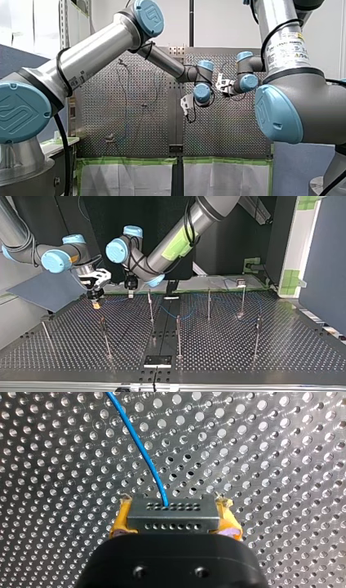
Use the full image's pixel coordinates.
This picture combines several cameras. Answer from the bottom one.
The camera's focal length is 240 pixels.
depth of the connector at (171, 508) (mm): 116
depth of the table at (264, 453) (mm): 254
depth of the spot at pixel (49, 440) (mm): 289
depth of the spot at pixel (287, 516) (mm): 280
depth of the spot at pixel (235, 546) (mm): 83
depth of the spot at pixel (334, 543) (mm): 283
